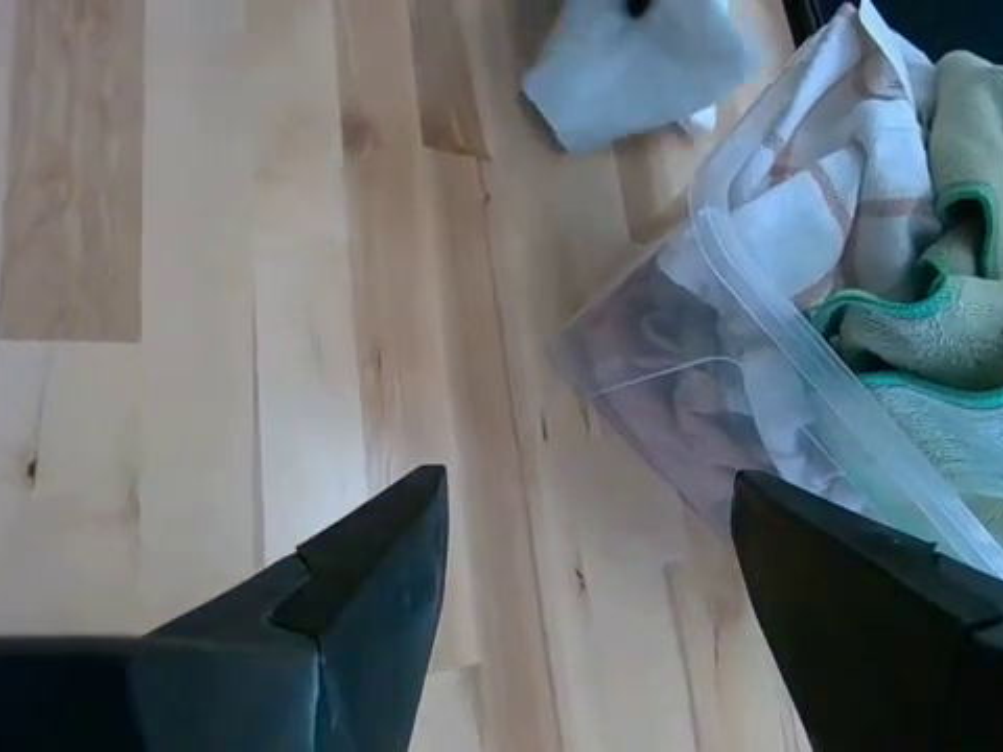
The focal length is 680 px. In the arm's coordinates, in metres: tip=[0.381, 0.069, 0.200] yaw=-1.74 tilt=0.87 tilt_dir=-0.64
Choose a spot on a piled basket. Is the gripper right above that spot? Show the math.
Piled basket: at (736, 358)
Spot straight below the gripper: (325, 590)
Offset right in the image: about 0.134 m
Offset up in the image: about 0.090 m
Image right, in the arm's axes = (cos(yaw), sin(yaw)) = (cos(-1.74), sin(-1.74)) = (-0.168, -0.986)
Image up, in the arm's axes = (-sin(yaw), cos(yaw)) = (0.986, -0.168)
Move = offset right * image right + offset up * image up = 0.134 * (-0.168, -0.986) + 0.090 * (0.986, -0.168) = (0.066, -0.147) m
New position = tip + move = (0.381, 0.069) + (0.066, -0.147) = (0.447, -0.078) m
Length of the move = sqrt(0.066^2 + (-0.147)^2) = 0.161 m
Lined up (within 0.02 m)? 0.161 >= 0.02, so no
